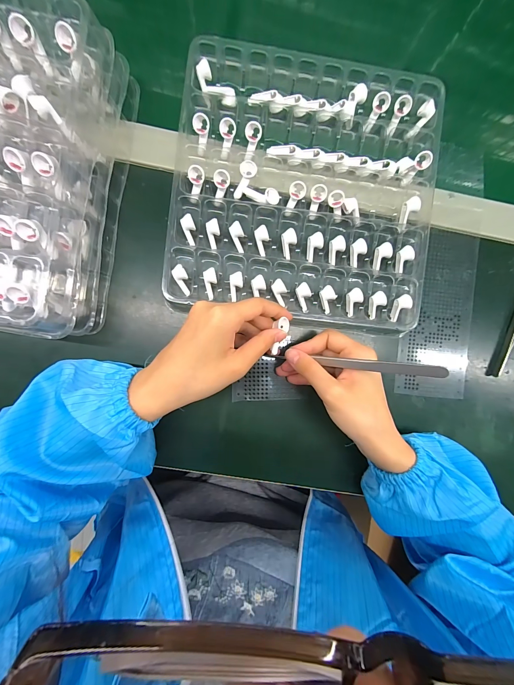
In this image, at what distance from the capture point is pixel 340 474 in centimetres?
30.6

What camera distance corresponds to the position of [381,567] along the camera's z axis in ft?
1.054

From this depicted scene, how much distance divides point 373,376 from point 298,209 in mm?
181

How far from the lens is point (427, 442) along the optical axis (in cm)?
27.6

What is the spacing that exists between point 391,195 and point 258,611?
411 mm

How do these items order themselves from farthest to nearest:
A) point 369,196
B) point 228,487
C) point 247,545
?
point 228,487 > point 247,545 > point 369,196

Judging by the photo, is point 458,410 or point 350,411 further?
point 458,410

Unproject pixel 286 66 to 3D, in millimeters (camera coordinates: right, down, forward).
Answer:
(28, -266, 274)

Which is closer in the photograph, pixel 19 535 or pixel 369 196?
pixel 19 535

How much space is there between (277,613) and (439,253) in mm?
388

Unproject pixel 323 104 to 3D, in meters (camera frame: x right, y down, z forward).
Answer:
(0.065, -0.234, 0.279)

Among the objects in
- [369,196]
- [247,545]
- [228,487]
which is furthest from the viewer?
[228,487]

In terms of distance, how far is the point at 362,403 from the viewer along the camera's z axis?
22.6 cm

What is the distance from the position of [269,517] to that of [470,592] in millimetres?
239

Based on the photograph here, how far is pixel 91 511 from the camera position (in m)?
0.246

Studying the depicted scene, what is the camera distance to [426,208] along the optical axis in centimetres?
28.4

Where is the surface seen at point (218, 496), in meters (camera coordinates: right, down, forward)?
(-0.057, 0.229, 0.420)

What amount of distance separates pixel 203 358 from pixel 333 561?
26.2 cm

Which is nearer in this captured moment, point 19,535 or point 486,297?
point 19,535

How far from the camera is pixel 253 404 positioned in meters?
0.297

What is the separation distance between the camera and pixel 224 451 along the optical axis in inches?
11.65

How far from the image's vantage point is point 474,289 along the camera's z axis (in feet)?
1.021

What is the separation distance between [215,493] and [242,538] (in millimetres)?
111
